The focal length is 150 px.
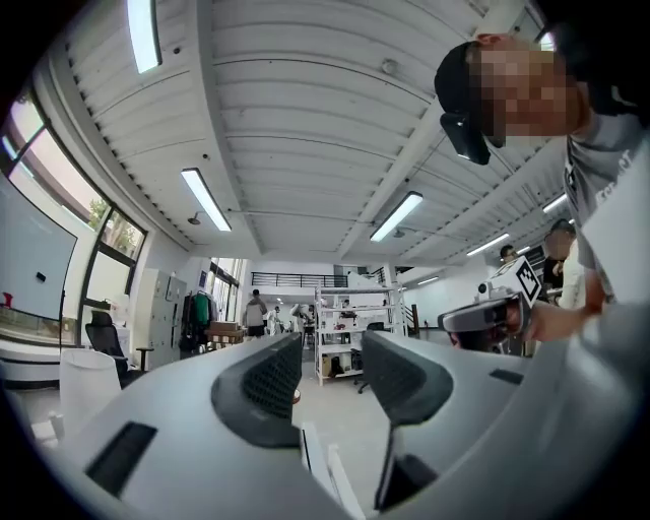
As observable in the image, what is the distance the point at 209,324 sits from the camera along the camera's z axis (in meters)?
3.165

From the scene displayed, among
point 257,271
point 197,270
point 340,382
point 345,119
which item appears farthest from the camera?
point 257,271

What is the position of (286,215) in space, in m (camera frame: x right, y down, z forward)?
(-0.671, -0.709, 2.374)

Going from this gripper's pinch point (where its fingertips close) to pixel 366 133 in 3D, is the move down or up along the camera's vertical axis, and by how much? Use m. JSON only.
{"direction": "up", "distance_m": 1.322}

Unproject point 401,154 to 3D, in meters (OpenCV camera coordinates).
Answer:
(0.814, -1.174, 1.426)

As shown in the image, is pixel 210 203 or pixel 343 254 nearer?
pixel 210 203

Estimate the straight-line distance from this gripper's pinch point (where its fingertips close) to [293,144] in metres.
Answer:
1.815

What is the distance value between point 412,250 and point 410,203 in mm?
2561

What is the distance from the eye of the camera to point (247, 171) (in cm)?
160.8

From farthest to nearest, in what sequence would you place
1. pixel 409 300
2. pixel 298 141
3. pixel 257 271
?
pixel 409 300, pixel 257 271, pixel 298 141

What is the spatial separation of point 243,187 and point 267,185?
0.357m

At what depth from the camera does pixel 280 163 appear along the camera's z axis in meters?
1.564

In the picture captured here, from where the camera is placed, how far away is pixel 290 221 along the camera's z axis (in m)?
2.700

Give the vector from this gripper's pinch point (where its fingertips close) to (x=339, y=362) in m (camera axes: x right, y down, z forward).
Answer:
(0.221, 2.068, 2.726)

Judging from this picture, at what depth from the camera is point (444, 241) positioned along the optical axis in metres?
3.399

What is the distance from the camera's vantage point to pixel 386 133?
124.1 centimetres

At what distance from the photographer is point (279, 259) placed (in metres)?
3.662

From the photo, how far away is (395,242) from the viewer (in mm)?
3550

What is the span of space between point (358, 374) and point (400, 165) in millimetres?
3735

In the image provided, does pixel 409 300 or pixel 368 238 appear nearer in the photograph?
pixel 368 238

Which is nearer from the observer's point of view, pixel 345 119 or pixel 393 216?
pixel 345 119

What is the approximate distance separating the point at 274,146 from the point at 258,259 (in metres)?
2.706

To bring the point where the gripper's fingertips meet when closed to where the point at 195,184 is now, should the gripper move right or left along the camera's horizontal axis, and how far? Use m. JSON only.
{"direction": "left", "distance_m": 1.416}

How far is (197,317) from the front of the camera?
288.3cm

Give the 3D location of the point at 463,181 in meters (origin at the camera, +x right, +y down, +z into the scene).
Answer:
(1.983, -1.158, 1.678)

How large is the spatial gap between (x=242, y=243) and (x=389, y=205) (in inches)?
125.91

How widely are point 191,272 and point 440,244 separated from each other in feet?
21.711
